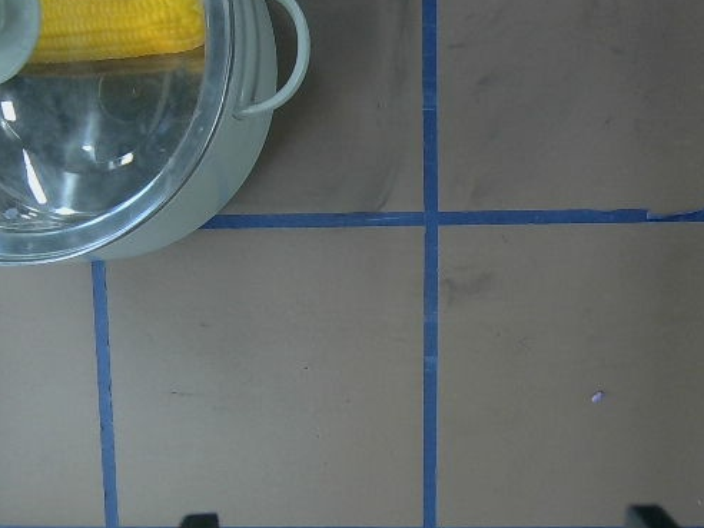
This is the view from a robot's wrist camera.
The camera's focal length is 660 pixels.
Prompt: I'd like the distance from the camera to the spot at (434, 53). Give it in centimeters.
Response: 46.1cm.

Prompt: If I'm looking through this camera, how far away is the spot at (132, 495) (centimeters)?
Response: 51.0cm.

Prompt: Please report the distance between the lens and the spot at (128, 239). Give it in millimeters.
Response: 398mm.

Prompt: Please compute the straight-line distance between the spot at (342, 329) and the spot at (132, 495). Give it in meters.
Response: 0.209m.

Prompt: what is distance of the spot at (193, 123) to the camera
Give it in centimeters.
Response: 34.8cm.

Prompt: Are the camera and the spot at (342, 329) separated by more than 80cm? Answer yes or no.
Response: No.

